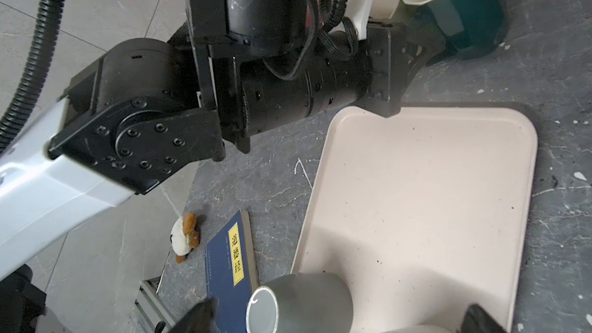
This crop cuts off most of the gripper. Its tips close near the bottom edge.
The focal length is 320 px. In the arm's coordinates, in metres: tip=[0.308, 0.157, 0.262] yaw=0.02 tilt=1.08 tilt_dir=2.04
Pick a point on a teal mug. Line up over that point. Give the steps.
Teal mug: at (473, 1)
Where the gripper would land: (522, 311)
Offset right in the picture ~ 0.030 m (measured parallel to the ground, though from here the point appears left of the landing spot)
Offset up in the picture ~ 0.241 m
Picture right, in the arm's axes = (cos(yaw), sin(yaw)) = (cos(0.02), sin(0.02)) = (1.000, 0.020)
Picture up, in the arm's axes = (-sin(yaw), cos(yaw)) = (-0.020, 1.000)
Move = offset right * picture right + offset up * picture up = 0.030 * (1.000, 0.020) + 0.241 * (-0.020, 1.000) = (0.025, 0.242) m
Goal = tip + move = (0.308, 0.157) + (0.025, 0.242) = (0.333, 0.399) m
Length of the move = sqrt(0.025**2 + 0.242**2) = 0.243 m
Lined up before moving (within 0.02 m)? 0.243 >= 0.02, so no
